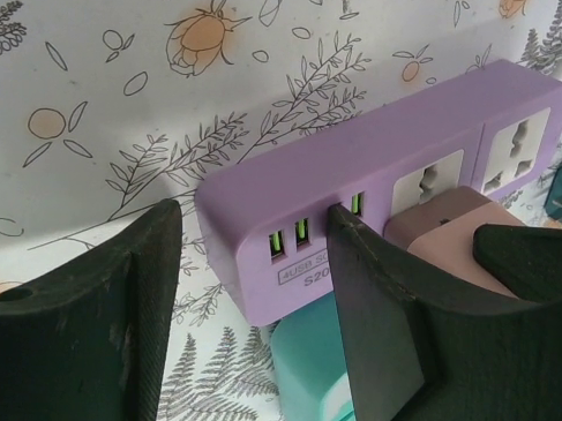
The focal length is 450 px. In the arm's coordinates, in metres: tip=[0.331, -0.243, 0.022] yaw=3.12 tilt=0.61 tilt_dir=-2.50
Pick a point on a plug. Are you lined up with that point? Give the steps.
Plug: at (449, 223)
Going straight down, the gripper lands at: (252, 211)
Gap right in the picture ~ 0.062 m
Gap up in the picture ~ -0.009 m
Picture right, in the arm's axes = (cos(yaw), sin(yaw)) = (cos(3.12), sin(3.12)) = (-1.000, 0.022)
Picture up, in the arm's axes = (-sin(yaw), cos(yaw)) = (-0.022, -1.000)
Move = gap right * picture right + gap up * picture up = 0.062 * (-1.000, 0.022) + (-0.009) * (-0.022, -1.000) = (-0.062, 0.010) m
New position = tip + move = (0.331, -0.243) + (-0.062, 0.010) = (0.269, -0.233) m
Distance to move = sqrt((-0.062)**2 + 0.010**2) = 0.063 m
Lined up (within 0.02 m)? 0.063 >= 0.02, so no
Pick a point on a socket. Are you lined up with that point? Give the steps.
Socket: at (368, 165)
Going straight down, the gripper lands at: (252, 211)
Gap right in the picture ~ 0.038 m
Gap up in the picture ~ 0.013 m
Picture right, in the arm's axes = (cos(yaw), sin(yaw)) = (cos(3.12), sin(3.12)) = (-1.000, 0.022)
Picture up, in the arm's axes = (-sin(yaw), cos(yaw)) = (-0.022, -1.000)
Move = gap right * picture right + gap up * picture up = 0.038 * (-1.000, 0.022) + 0.013 * (-0.022, -1.000) = (-0.038, -0.012) m
New position = tip + move = (0.331, -0.243) + (-0.038, -0.012) = (0.293, -0.255) m
Distance to move = sqrt((-0.038)**2 + (-0.012)**2) = 0.040 m
Lined up (within 0.02 m)? 0.040 >= 0.02, so no
